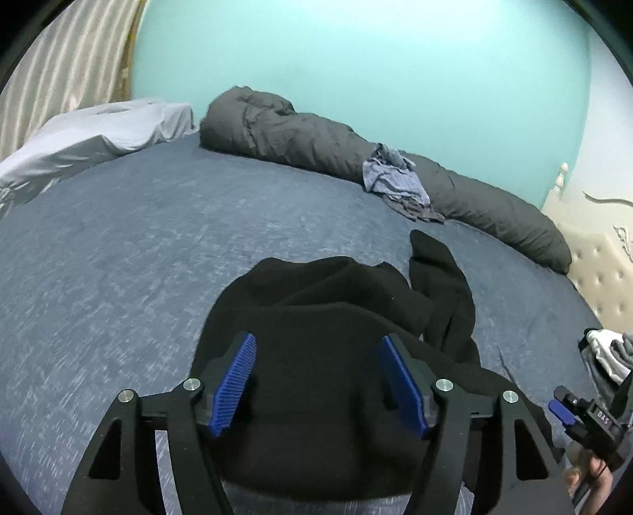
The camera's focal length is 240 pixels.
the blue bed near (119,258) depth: 10.0 in
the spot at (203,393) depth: 2.7 in
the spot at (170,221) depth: 14.1 in
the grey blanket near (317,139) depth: 27.9 in
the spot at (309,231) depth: 17.7 in
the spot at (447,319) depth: 12.5 in
